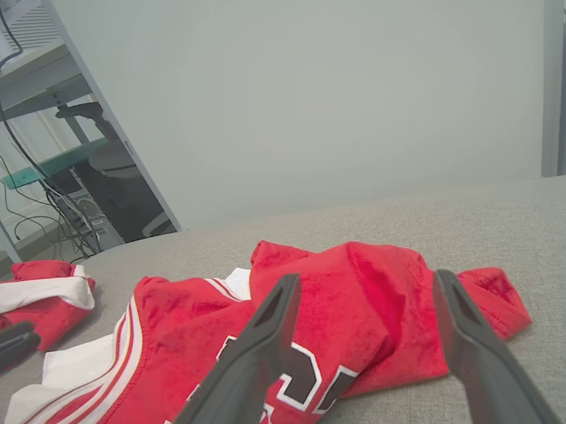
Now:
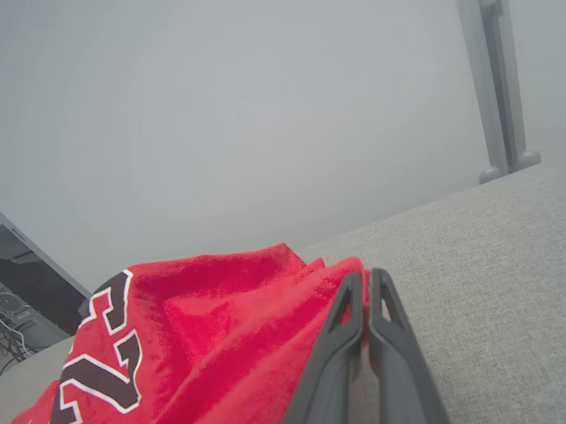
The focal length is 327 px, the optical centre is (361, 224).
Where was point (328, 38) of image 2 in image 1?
[426, 37]
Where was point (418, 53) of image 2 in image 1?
[498, 64]
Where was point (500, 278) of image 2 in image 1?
[533, 231]
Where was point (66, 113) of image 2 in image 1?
[198, 56]
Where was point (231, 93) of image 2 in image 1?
[334, 67]
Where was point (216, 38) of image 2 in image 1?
[335, 20]
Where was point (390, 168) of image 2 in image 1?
[449, 158]
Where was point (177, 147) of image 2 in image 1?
[278, 103]
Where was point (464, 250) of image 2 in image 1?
[509, 213]
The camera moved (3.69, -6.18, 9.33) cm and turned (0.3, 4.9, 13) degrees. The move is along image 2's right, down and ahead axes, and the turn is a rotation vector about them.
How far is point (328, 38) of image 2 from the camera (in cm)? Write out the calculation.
In image 1: (426, 37)
Lens distortion: small
With the camera's turn undone = (426, 37) rotated by (-0.3, -4.9, -13) degrees = (355, 34)
Parallax in x = 355 − 328 = 27 px
Pixels from centre = 355 − 361 = -6 px
Depth = (focal length × move right − pixels from centre × move ahead) ÷ parallax = (327 × 3.69 − (-6) × 9.33) ÷ 27 = (1206.63 − (-55.98)) ÷ 27 = 1262.61 ÷ 27 = 46.8 cm
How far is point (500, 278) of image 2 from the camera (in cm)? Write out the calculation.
In image 1: (533, 231)
Lens distortion: small
With the camera's turn undone = (533, 231) rotated by (-0.3, -4.9, -13) degrees = (496, 198)
Parallax in y = 198 − 278 = -80 px
Pixels from centre = 198 − 224 = -26 px
Depth = (focal length × move down − pixels from centre × move ahead) ÷ parallax = (327 × (-6.18) − (-26) × 9.33) ÷ (-80) = (-2020.86 − (-242.58)) ÷ (-80) = -1778.28 ÷ (-80) = 22.2 cm
